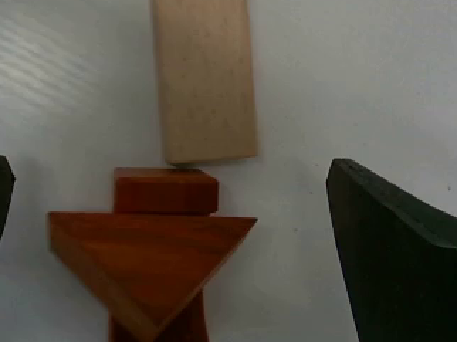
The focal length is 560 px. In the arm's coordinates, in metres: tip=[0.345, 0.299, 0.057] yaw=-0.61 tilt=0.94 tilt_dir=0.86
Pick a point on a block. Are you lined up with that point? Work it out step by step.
Block: at (202, 43)
Where the gripper would land if it went straight down: (159, 166)
Error right in the picture ≈ 0.012 m
Error up in the picture ≈ 0.038 m
Picture right, in the arm's axes = (cos(yaw), sin(yaw)) = (cos(-0.61), sin(-0.61)) = (0.820, -0.573)
Picture up, in the arm's axes = (-sin(yaw), cos(yaw)) = (0.573, 0.820)
Move = error right × picture right + error up × picture up = 0.012 × (0.820, -0.573) + 0.038 × (0.573, 0.820) = (0.032, 0.024) m
Goal = tip + move = (0.345, 0.299) + (0.032, 0.024) = (0.377, 0.323) m
Distance to move = √(0.032² + 0.024²) = 0.040 m
Lined up (within 0.02 m)? 0.040 ≥ 0.02, so no
